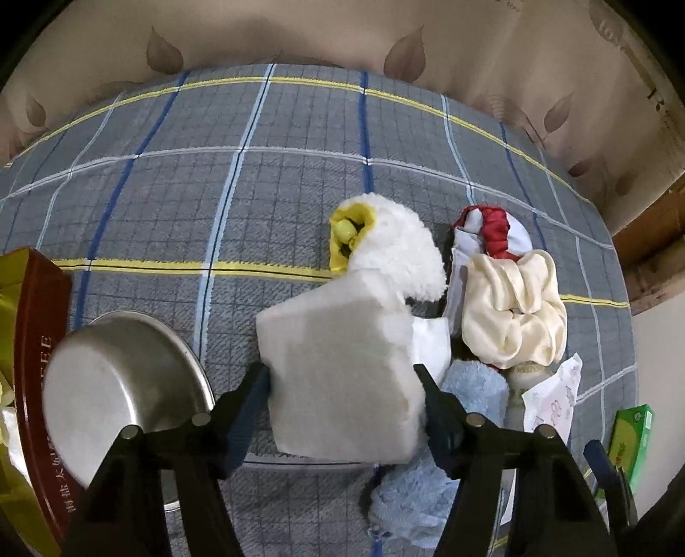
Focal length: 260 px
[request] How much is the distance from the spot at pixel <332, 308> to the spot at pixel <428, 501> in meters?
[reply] 0.116m
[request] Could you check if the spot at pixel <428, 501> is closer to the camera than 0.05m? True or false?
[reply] false
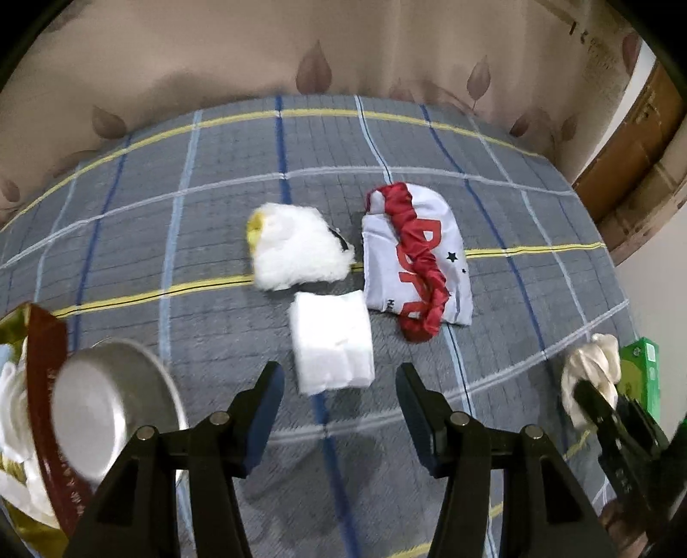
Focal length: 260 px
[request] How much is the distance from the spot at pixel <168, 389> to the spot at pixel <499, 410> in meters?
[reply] 0.240m
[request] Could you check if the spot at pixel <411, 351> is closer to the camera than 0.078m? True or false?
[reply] false
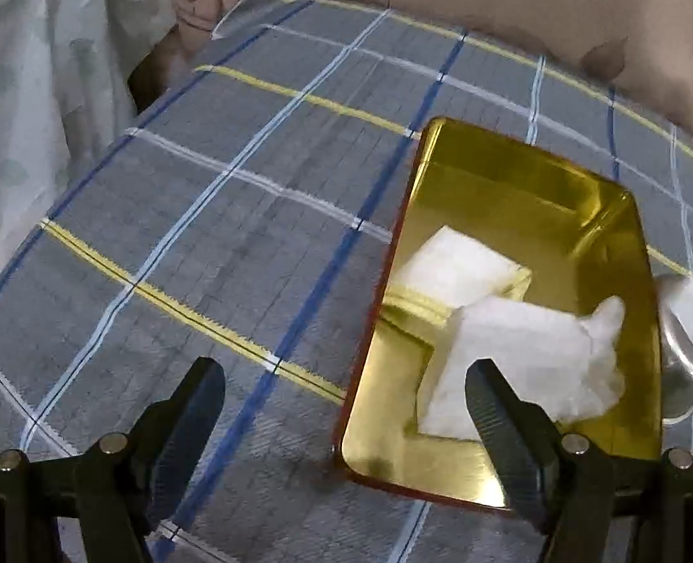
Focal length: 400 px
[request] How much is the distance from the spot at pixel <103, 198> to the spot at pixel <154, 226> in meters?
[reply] 0.057m
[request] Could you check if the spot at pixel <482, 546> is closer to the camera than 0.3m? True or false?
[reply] true
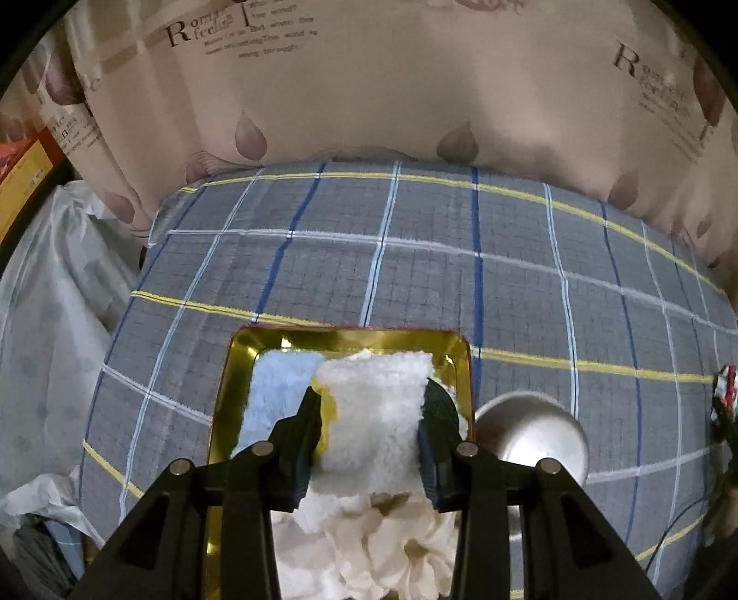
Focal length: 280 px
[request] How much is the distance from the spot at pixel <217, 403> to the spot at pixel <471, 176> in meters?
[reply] 0.375m
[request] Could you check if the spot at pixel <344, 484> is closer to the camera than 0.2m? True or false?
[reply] true
